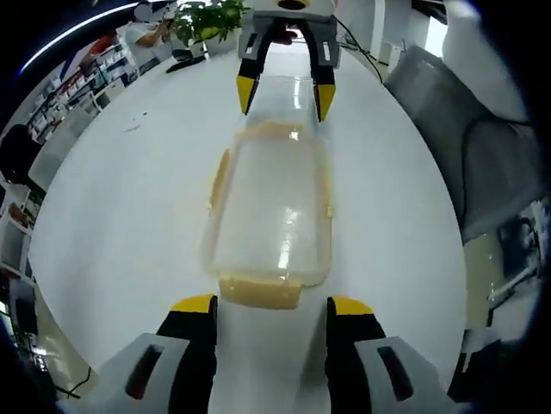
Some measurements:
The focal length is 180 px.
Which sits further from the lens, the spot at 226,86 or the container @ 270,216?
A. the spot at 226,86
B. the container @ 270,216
A
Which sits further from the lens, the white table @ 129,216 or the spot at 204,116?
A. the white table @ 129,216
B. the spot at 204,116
B
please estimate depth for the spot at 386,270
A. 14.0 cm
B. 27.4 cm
A
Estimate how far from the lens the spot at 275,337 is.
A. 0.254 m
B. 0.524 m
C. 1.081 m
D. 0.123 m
D
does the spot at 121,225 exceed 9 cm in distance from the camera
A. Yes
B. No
A
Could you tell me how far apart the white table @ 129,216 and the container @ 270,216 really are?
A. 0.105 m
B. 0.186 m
B
